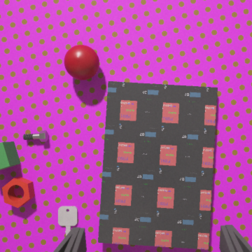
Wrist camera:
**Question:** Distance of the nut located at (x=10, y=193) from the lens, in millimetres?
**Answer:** Approx. 400 mm.

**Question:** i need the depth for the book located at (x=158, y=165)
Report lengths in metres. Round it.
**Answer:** Approx. 0.38 m.

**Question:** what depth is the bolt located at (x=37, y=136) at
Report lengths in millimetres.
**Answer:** Approx. 398 mm.

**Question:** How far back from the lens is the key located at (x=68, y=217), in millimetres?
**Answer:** Approx. 398 mm.

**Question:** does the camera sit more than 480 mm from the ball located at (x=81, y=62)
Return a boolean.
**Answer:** False

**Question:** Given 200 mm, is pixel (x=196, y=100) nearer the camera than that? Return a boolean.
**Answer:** False

